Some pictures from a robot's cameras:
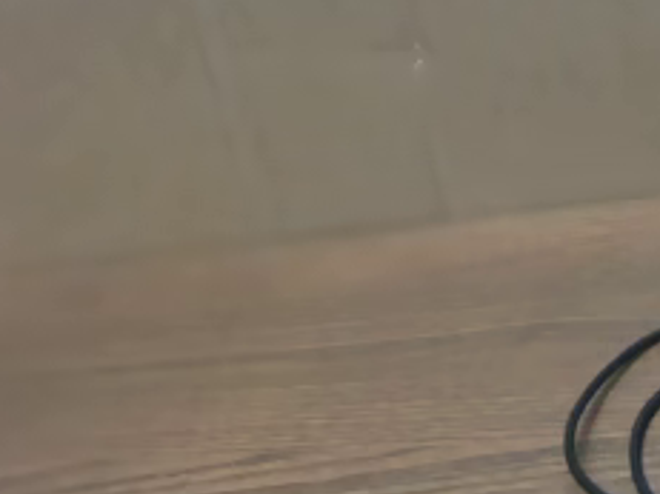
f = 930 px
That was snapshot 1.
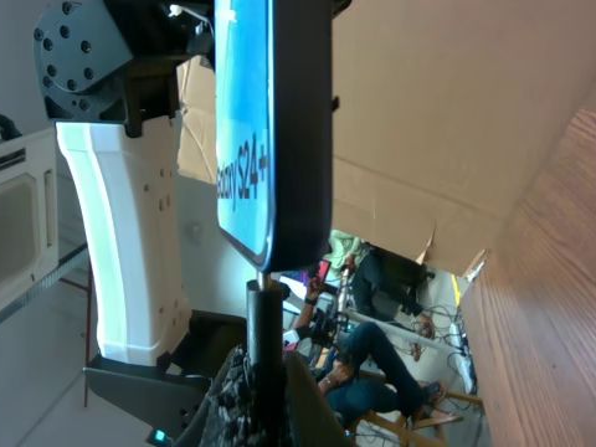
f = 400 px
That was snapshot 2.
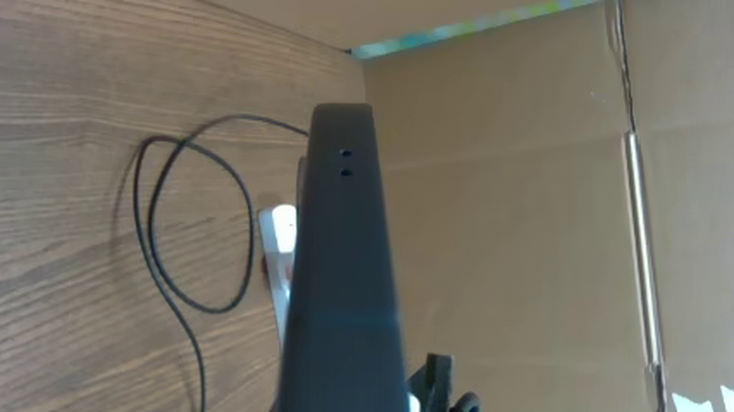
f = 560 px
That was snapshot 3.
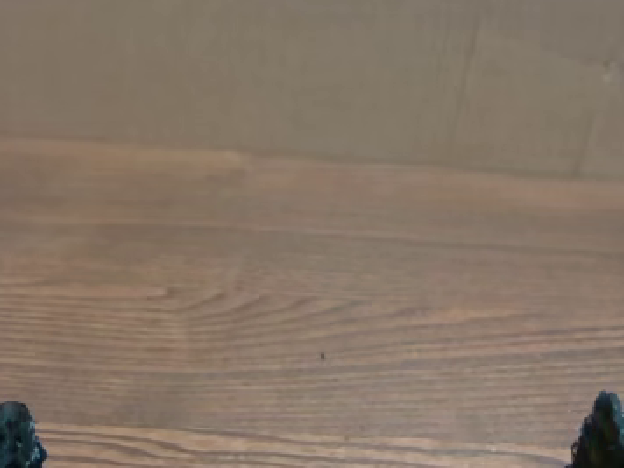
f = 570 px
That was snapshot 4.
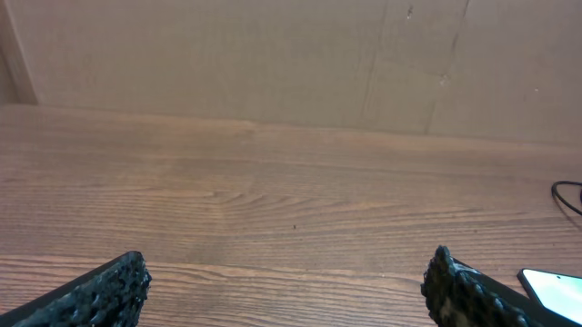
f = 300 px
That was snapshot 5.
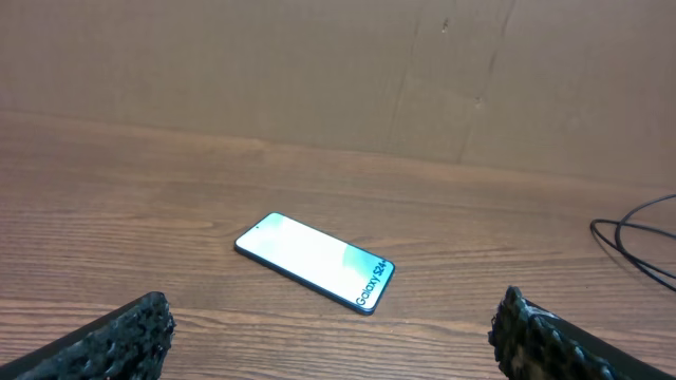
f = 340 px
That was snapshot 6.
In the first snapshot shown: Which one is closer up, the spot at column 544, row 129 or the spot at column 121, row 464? The spot at column 121, row 464
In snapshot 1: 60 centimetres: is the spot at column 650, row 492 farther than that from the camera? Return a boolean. False
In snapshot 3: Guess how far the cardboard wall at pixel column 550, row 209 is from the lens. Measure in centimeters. 95.8 centimetres
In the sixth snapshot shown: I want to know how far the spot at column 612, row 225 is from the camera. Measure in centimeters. 53.5 centimetres
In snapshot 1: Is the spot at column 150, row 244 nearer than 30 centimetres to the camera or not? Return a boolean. False
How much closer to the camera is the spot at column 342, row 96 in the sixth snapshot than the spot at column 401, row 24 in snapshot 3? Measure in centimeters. 30.6 centimetres
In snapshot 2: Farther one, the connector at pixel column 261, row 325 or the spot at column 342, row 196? The spot at column 342, row 196
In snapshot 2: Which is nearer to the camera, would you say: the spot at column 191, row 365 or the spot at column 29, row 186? The spot at column 191, row 365
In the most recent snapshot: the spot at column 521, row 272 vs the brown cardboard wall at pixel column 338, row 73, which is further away The brown cardboard wall at pixel column 338, row 73
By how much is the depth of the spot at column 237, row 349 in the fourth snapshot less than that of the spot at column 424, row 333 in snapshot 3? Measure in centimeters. 71.8 centimetres
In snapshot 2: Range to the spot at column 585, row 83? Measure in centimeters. 68.8 centimetres
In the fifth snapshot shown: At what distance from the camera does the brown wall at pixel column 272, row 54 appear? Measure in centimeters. 56.2 centimetres
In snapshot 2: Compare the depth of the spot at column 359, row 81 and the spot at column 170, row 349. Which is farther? The spot at column 359, row 81
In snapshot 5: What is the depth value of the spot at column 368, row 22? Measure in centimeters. 53.4 centimetres
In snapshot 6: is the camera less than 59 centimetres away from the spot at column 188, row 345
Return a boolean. True
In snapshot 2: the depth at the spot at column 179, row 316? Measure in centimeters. 32.7 centimetres
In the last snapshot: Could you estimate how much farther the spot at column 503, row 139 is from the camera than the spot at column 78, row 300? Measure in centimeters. 37.3 centimetres
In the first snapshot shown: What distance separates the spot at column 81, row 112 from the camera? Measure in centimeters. 71.8 centimetres
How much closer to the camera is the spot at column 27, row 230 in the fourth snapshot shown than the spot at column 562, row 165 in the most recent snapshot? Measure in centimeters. 23.3 centimetres
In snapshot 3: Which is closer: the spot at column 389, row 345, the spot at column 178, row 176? The spot at column 389, row 345
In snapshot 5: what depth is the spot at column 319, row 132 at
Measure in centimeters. 59.9 centimetres
